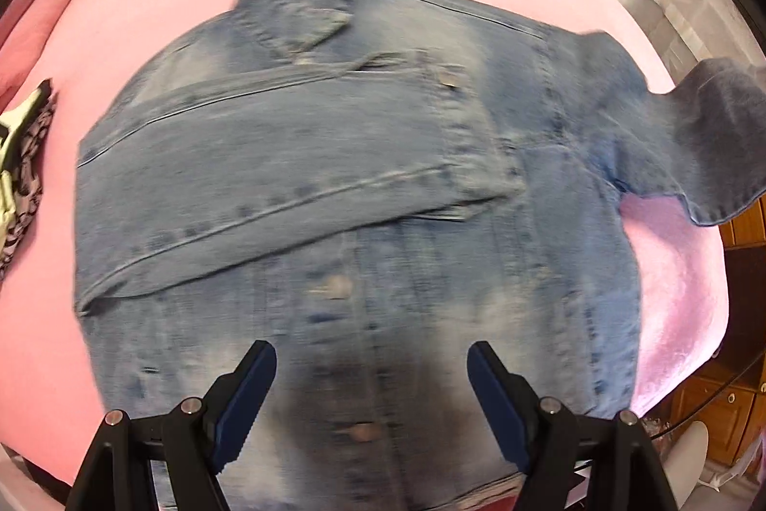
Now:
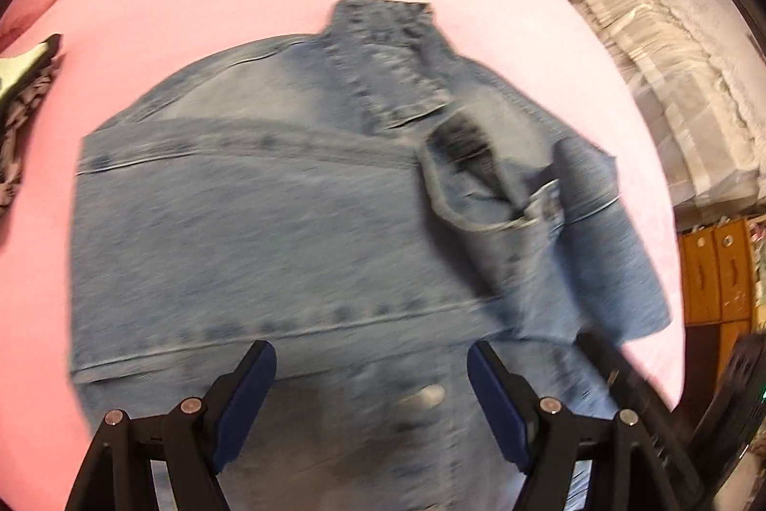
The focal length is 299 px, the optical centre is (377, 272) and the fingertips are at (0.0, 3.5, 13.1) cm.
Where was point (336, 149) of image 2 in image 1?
[242, 87]
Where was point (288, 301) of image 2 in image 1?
[206, 209]
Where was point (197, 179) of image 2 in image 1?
[147, 141]
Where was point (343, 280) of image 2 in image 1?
[246, 183]
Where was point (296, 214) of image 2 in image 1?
[213, 142]
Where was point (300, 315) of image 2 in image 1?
[212, 218]
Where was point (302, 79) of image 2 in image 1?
[218, 46]
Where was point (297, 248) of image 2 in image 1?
[214, 168]
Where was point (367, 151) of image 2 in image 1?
[267, 80]
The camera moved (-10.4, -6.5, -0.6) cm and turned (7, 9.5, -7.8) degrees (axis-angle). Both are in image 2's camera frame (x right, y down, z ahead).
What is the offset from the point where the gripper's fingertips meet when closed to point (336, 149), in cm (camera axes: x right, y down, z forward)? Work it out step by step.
Same point in image 1: (242, 87)
Lens distortion: too large to triangulate
Depth by eye ≈ 21.7 cm
Right of the camera ≈ -3.2 cm
Down from the camera ≈ -9.5 cm
Offset = (right, down, depth) - fingertips = (-3.2, -9.5, 21.7) - (0.0, 3.5, 13.1) = (-3.2, -13.0, 8.6) cm
Between the fingers? no
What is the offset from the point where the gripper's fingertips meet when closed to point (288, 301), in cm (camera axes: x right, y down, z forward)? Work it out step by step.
Same point in image 1: (206, 209)
Lens distortion: too large to triangulate
Depth by eye ≈ 18.8 cm
Right of the camera ≈ -5.8 cm
Down from the camera ≈ 1.9 cm
Offset = (right, down, depth) - fingertips = (-5.8, 1.9, 18.8) - (0.0, 3.5, 13.1) = (-5.8, -1.6, 5.7) cm
Between the fingers? no
